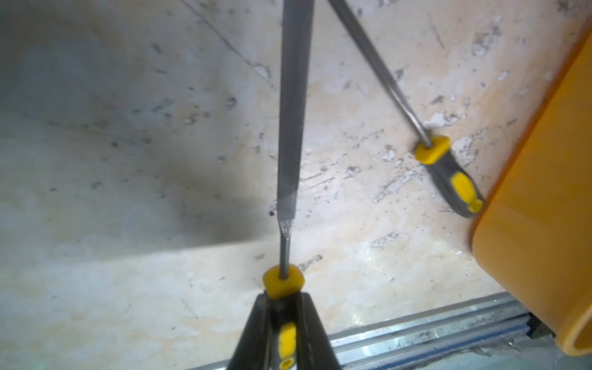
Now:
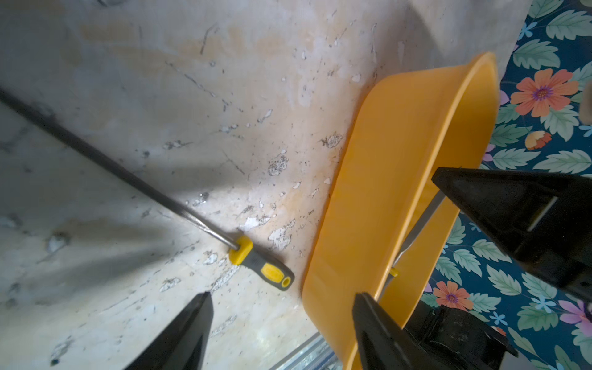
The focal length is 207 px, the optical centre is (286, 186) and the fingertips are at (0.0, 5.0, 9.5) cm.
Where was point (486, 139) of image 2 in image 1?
out of view
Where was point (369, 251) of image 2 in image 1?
out of view
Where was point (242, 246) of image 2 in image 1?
[436, 143]
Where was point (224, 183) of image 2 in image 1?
[420, 58]
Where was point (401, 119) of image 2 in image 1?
out of view
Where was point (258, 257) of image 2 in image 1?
[451, 162]
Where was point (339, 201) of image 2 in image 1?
[567, 107]
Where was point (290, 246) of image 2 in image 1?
[473, 166]
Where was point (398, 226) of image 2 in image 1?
out of view
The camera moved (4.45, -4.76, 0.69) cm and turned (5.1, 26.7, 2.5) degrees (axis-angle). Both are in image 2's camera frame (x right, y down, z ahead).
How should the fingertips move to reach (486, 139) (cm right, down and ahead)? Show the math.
Match in image 1: out of view, so can't triangulate
Depth by eye ~ 19.5 cm
Right of the camera ~ 19.0 cm
Down from the camera ~ -4.2 cm
Offset = (right, down, depth) - fingertips = (19.0, -4.2, 19.5) - (0.0, 5.0, 9.5) = (19.0, -9.2, 10.0) cm
Would the fingertips close on that exact spot? no
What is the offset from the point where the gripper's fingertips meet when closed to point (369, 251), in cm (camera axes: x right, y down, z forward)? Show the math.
Match in image 1: out of view, so can't triangulate
Depth by eye ~ 13.8 cm
Right of the camera ~ 5.5 cm
Down from the camera ~ 4.1 cm
Offset = (right, down, depth) - fingertips = (5.5, 4.1, 13.8) - (0.0, 5.0, 9.5) = (5.5, -0.9, 4.3) cm
Would the fingertips close on that exact spot? no
